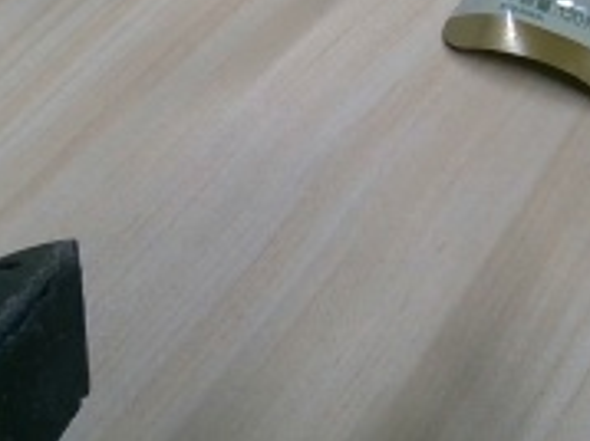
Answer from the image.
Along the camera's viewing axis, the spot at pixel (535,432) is 132 mm out.
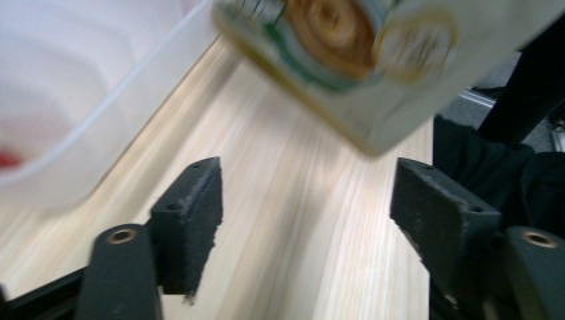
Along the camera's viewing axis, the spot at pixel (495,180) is 289 mm out.
